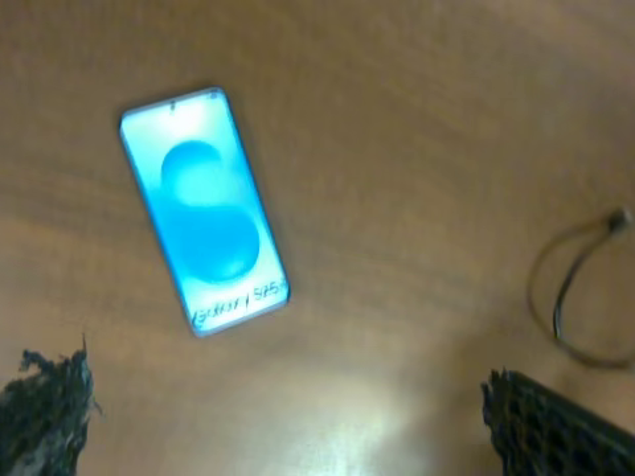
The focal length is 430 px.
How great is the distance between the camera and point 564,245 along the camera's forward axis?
41.0cm

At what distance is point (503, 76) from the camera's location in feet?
1.241

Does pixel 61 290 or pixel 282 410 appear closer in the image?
pixel 61 290

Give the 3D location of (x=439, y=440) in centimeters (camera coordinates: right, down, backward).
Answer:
(10.7, 17.8, -37.9)

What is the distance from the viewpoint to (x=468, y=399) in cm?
38.6

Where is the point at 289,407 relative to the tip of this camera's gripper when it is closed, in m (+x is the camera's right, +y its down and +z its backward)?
(-0.017, 0.099, -0.239)

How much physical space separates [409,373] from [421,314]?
5.1cm

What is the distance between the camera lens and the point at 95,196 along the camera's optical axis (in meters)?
0.282

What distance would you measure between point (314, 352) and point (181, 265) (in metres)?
0.123

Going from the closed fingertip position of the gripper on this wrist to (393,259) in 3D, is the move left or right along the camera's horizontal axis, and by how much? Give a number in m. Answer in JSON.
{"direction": "right", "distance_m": 0.067}

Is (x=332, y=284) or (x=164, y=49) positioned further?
(x=332, y=284)

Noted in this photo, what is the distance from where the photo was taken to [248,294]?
312 mm

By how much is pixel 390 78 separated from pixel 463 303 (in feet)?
0.653

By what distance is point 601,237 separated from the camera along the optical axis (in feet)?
1.390

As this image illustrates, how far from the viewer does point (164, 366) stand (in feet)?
0.993

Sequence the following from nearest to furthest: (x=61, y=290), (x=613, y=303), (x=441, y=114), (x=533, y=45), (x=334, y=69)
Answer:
1. (x=61, y=290)
2. (x=334, y=69)
3. (x=441, y=114)
4. (x=533, y=45)
5. (x=613, y=303)

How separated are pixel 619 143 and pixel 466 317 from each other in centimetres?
23.2

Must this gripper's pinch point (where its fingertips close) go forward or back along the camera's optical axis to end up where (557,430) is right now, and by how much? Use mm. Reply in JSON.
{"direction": "back", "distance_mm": 22}

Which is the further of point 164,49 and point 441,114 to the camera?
point 441,114

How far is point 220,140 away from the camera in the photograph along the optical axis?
0.298 meters

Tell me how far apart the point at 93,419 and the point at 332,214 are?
0.742 feet

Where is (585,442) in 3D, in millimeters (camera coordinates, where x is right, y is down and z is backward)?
(41, 31, -67)

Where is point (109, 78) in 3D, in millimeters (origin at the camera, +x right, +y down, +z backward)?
(-140, -107, -281)

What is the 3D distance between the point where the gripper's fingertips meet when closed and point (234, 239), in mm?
220

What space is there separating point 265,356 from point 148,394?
87mm

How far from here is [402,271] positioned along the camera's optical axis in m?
0.358

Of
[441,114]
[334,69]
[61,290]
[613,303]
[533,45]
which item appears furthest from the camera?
[613,303]
